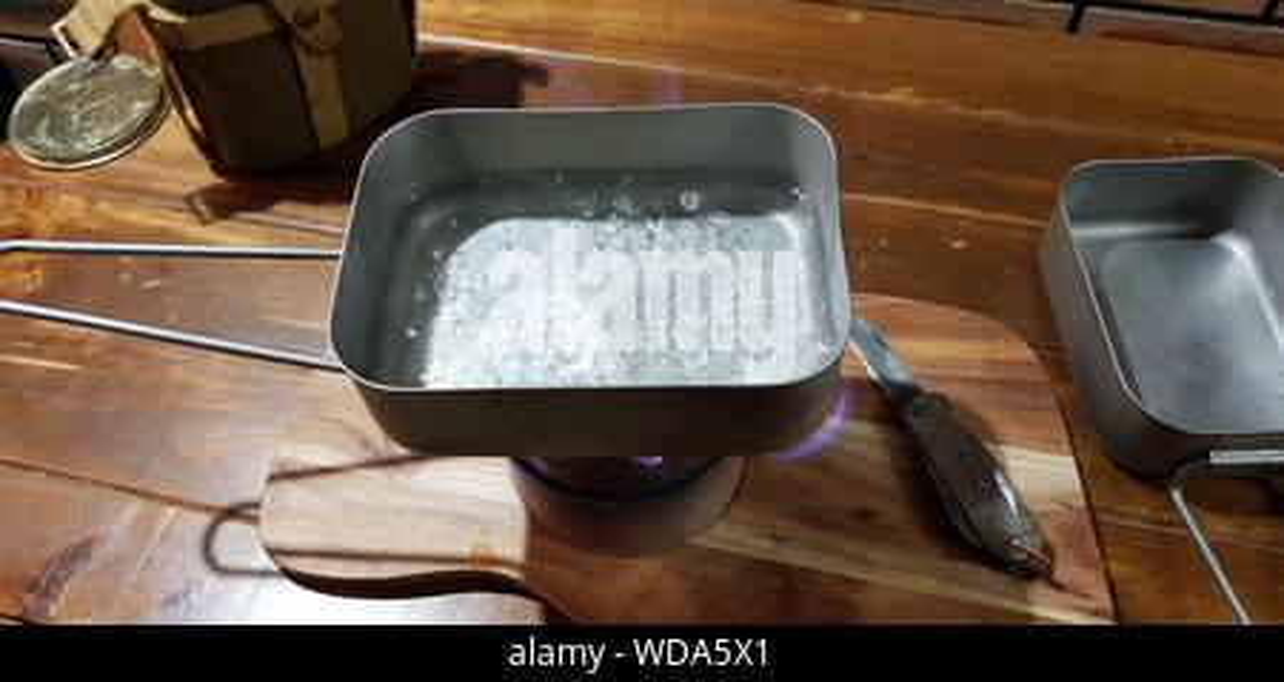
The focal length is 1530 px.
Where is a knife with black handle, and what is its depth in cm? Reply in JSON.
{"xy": [957, 463], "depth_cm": 60.6}
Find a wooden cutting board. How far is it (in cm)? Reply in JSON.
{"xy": [763, 537], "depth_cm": 60.7}
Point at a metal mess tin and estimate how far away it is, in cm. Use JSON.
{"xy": [577, 221], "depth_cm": 57.9}
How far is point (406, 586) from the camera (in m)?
0.607
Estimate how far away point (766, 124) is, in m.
0.552
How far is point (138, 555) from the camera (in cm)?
62.6
